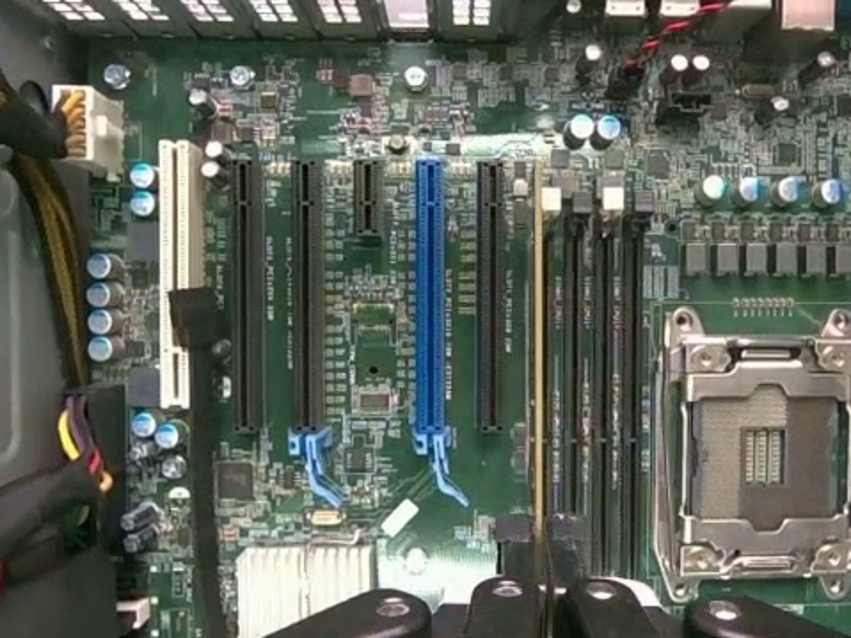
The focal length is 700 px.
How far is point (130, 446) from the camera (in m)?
0.236
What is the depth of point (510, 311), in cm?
23.9
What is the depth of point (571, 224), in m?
0.229
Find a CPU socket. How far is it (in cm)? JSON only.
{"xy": [759, 414], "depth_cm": 24.1}
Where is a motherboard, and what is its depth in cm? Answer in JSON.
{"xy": [526, 279], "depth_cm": 24.0}
